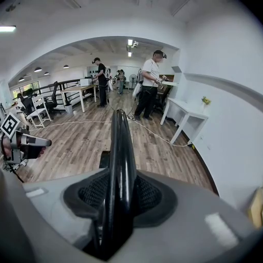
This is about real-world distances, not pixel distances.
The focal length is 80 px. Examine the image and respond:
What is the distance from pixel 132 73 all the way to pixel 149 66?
4724 millimetres

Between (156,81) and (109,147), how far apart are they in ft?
5.354

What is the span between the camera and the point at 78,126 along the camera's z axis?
5.271 ft

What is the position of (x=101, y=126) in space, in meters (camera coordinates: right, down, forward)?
(-0.698, -0.117, 1.745)

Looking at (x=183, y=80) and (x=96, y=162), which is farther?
(x=183, y=80)

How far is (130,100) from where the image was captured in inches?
147.73

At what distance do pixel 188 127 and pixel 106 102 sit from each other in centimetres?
301.6

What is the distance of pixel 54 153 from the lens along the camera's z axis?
93.1cm

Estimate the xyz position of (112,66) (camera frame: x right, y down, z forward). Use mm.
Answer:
(-1281, -4884, 4722)

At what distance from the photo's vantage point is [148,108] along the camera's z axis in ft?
6.931

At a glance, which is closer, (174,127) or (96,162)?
(96,162)

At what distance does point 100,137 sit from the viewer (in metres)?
1.457

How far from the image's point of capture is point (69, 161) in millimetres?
922

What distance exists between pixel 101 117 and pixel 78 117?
0.731m

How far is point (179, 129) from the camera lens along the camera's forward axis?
1.374 meters

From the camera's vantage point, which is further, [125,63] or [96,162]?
[125,63]

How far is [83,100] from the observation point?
3.234m
